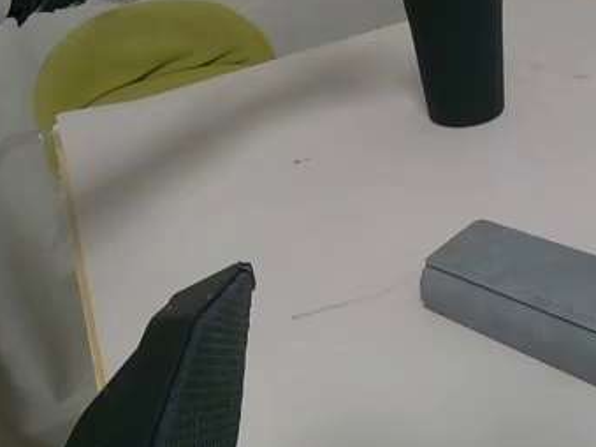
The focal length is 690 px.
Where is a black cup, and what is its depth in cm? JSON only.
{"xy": [452, 6], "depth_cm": 47.8}
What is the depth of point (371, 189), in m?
0.478
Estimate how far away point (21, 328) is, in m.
1.119
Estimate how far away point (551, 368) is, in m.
0.311
